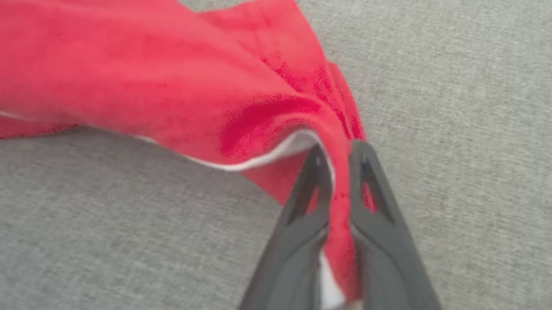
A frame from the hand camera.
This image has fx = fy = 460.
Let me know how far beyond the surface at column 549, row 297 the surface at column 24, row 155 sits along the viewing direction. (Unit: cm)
4.8 cm
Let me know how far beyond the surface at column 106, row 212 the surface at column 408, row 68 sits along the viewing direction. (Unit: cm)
2.3 cm
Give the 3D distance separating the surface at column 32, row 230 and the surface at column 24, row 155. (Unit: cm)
2.9 cm
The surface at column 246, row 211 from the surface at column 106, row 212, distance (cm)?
4.1 cm
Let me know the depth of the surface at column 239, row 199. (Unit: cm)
14.2 cm
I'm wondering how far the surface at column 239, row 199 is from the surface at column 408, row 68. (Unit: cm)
8.1 cm
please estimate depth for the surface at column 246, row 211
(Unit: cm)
13.9 cm
